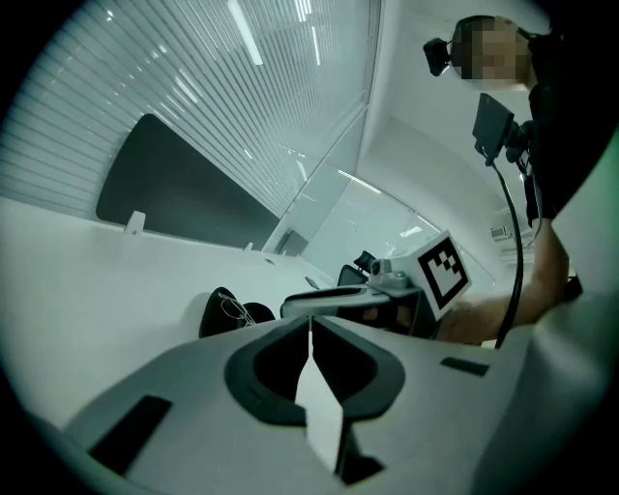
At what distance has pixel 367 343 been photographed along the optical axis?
64 millimetres

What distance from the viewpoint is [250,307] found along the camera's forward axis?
27.6cm

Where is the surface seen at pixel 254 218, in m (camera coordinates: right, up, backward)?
(-0.252, 0.132, -0.633)

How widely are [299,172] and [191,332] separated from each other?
82.1cm

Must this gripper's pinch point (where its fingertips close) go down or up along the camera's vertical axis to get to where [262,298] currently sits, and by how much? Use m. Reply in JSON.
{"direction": "down", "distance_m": 0.093}

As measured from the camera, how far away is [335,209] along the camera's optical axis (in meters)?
2.080

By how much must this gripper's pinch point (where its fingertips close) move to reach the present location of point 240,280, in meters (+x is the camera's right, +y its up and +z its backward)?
(-0.218, -0.045, -0.298)

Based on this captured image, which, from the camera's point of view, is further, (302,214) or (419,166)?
(419,166)

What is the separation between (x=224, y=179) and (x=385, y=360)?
1.657 ft

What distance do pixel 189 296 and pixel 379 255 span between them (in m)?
2.108

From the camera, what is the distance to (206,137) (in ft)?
0.898

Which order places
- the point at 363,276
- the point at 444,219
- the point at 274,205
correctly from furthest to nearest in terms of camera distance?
the point at 444,219 > the point at 363,276 > the point at 274,205

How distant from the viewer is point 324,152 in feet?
2.841

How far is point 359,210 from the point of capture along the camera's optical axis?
6.700 feet

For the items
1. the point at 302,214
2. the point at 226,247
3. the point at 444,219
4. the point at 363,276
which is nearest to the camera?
the point at 226,247

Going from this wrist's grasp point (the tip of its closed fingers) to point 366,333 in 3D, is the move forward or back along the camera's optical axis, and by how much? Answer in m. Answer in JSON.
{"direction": "back", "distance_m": 0.035}

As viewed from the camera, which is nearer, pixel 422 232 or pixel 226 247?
pixel 226 247

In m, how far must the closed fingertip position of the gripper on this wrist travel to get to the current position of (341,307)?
0.021

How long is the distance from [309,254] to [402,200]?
5.247 ft

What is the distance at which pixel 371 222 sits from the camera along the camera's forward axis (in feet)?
6.578

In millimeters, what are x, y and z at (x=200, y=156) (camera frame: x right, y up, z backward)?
(-267, 224, -271)

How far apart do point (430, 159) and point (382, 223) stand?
1.491 metres

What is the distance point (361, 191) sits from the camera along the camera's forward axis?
206.4 cm

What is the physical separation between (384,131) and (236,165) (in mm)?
2715

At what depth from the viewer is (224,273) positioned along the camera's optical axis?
383 millimetres

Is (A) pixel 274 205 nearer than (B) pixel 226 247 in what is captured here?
No

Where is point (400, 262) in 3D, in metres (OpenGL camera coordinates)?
(0.090, -0.015, -0.133)
